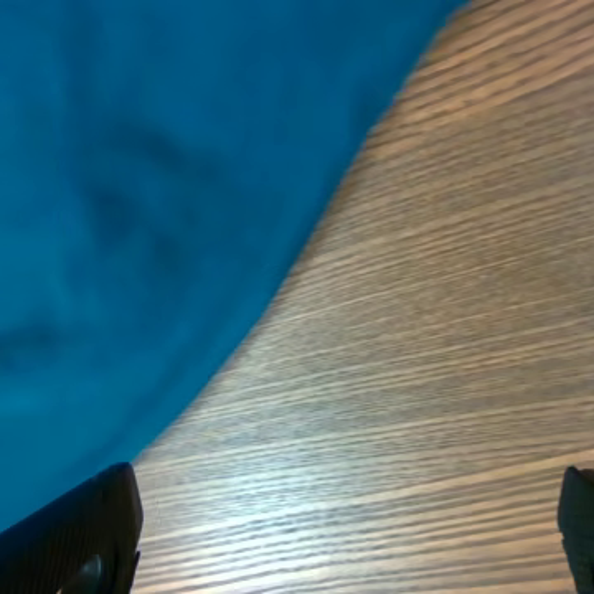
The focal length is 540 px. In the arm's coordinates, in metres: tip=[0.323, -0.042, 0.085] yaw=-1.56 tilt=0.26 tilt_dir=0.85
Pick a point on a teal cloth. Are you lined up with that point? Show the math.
Teal cloth: pixel (96, 146)
Spot straight below the gripper: (416, 325)
Gap right in the image ≈ -0.118 m
Gap up in the image ≈ 0.061 m
Image right, in the arm's axes = (cos(yaw), sin(yaw)) = (cos(-1.56), sin(-1.56)) = (0.011, -1.000)
Image up, in the arm's axes = (-sin(yaw), cos(yaw)) = (1.000, 0.011)
Move = gap right * image right + gap up * image up = -0.118 * (0.011, -1.000) + 0.061 * (1.000, 0.011) = (0.060, 0.119) m
Goal = tip + move = (0.323, -0.042) + (0.060, 0.119) = (0.383, 0.077) m
Distance to move = sqrt(0.060^2 + 0.119^2) = 0.133 m
Lined up (within 0.02 m)? 0.133 >= 0.02, so no
